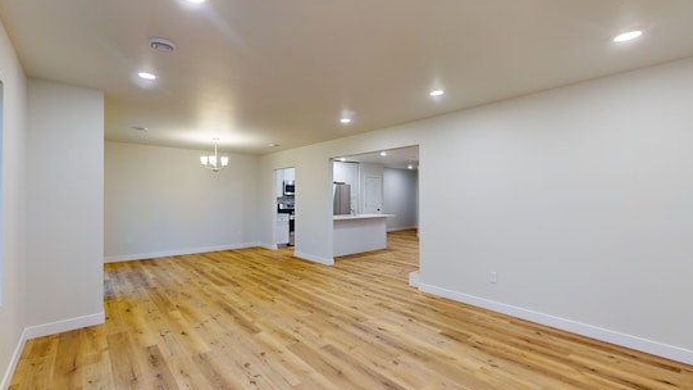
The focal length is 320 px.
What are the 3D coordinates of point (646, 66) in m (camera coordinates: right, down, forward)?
(2.59, -1.12, 2.99)

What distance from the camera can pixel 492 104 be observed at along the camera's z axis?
398cm

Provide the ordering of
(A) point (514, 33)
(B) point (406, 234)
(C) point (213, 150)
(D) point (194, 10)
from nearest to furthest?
(D) point (194, 10), (A) point (514, 33), (C) point (213, 150), (B) point (406, 234)

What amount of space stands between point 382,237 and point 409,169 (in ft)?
16.0

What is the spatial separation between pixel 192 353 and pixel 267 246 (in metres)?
5.40

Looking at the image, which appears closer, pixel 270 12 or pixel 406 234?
pixel 270 12

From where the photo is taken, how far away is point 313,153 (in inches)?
259

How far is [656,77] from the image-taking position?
2.96 meters

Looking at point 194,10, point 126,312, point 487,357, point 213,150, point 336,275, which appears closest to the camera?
point 194,10

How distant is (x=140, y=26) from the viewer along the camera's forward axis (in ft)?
6.56

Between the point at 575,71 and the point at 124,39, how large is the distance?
373 cm

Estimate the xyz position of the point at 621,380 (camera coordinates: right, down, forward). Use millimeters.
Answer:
(2013, 1364, 2517)

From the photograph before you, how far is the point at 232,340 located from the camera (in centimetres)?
294

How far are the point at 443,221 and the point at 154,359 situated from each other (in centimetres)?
361

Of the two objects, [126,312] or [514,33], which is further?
[126,312]

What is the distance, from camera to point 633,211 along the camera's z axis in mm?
3063

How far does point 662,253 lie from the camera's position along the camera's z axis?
2.93 metres

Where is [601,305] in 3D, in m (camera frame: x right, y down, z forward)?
(2.38, 1.05, 3.21)

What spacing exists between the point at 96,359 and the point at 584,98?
16.5 ft

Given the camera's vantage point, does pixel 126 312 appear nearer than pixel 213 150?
Yes

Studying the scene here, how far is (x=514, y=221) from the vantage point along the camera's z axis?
3.79 meters

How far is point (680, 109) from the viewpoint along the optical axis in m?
2.87

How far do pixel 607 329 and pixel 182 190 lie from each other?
7.33 m
